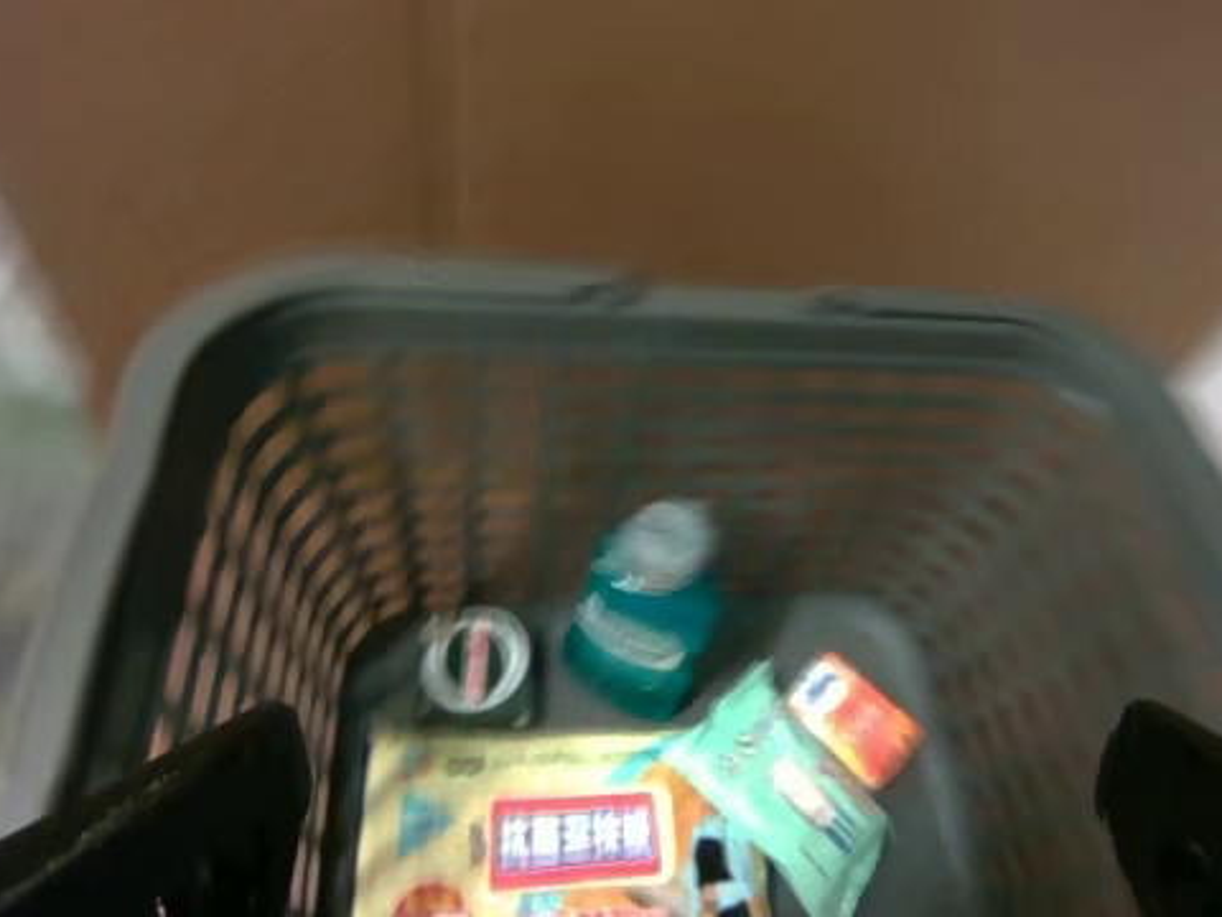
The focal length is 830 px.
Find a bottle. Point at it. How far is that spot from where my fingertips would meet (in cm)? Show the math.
Where the fingertips would meet: at (689, 753), depth ≈ 9.5 cm
Bottle: at (650, 607), depth ≈ 42.9 cm
Ahead = object depth - fingertip depth = 42.9 - 9.5 = 33.4 cm
Right of the fingertips ≈ -2.4 cm
Down from the fingertips ≈ 4.2 cm
Total distance = √(ahead² + right² + down²) = √(33.4² + (-2.4)² + 4.2²) = 33.7 cm
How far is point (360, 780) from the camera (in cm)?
42.4
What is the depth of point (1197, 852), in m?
0.083
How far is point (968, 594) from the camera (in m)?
0.501
